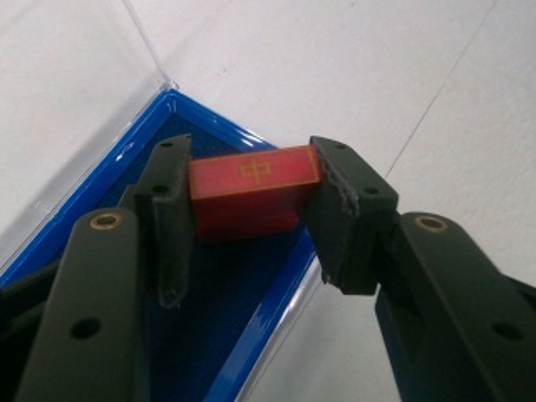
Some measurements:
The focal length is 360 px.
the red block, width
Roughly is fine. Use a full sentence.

In reality, the red block is 3 centimeters wide.

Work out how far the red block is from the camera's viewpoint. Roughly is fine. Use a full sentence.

The estimated depth of the red block from the camera is 10 centimeters.

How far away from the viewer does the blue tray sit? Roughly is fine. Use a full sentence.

The range from the camera to the blue tray is 11 centimeters.

